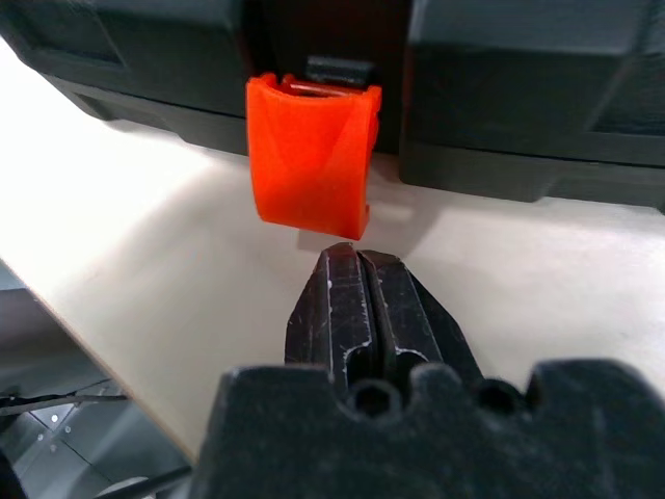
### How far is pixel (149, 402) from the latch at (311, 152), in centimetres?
7.5 centimetres

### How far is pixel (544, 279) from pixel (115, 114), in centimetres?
14.7 centimetres

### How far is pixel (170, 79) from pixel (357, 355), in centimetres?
7.9 centimetres

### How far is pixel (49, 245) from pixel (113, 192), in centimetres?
2.6 centimetres

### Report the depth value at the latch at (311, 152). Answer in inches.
3.3 inches

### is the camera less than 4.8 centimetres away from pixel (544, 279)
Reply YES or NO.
NO

